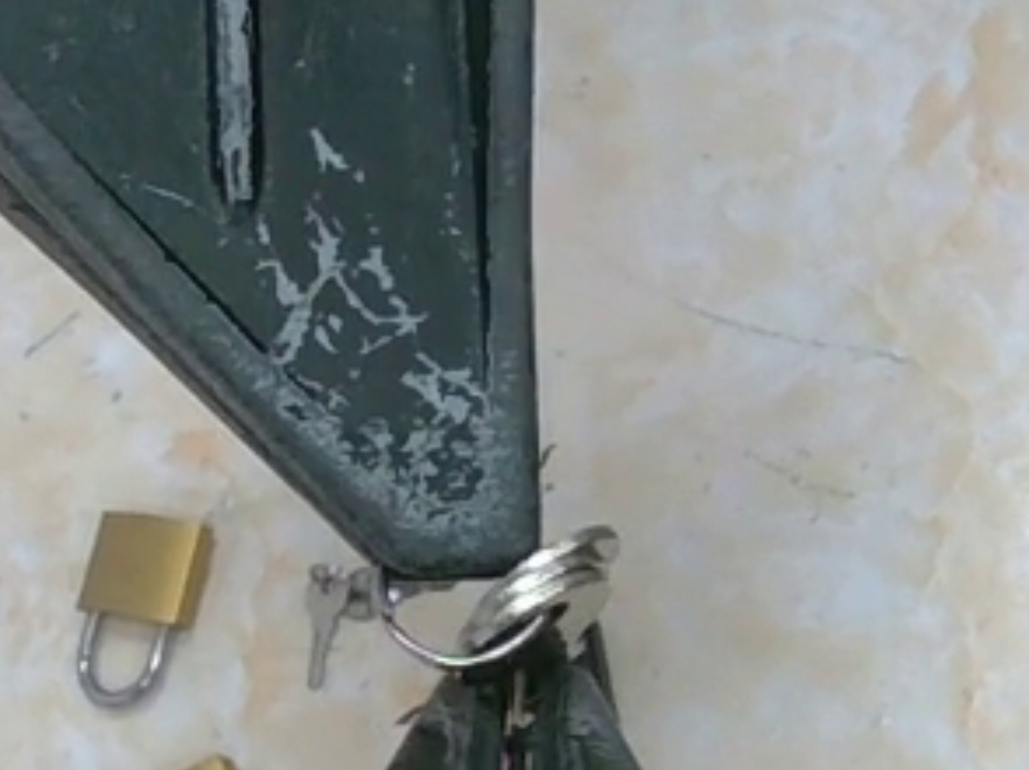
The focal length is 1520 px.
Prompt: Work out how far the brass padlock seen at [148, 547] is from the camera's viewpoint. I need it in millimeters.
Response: 446 millimeters.

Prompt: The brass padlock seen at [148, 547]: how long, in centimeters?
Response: 5.8 centimeters.

